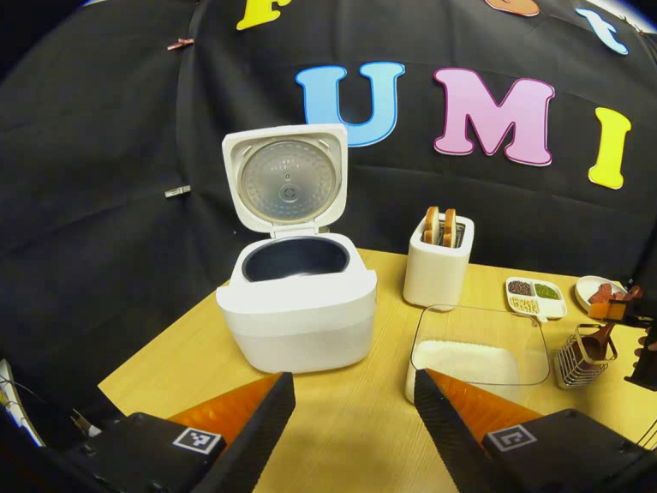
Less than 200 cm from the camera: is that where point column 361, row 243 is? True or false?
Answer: true
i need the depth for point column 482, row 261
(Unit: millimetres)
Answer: 734 mm
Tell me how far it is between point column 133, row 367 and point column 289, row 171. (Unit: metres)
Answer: 0.565 m
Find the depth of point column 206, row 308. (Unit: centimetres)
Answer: 59.8 cm
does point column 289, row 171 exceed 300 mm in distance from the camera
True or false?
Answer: true
